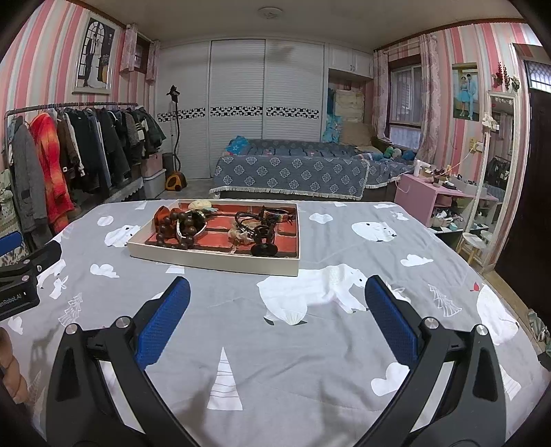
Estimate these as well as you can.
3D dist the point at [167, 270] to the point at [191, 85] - 367.3 cm
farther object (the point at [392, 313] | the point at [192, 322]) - The point at [192, 322]
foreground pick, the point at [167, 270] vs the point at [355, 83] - The point at [167, 270]
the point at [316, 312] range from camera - 26.2 cm
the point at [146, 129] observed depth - 206.8 cm
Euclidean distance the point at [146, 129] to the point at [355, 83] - 362.5 cm
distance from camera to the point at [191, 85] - 288.6 cm
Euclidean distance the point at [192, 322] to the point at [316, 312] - 16.4 cm
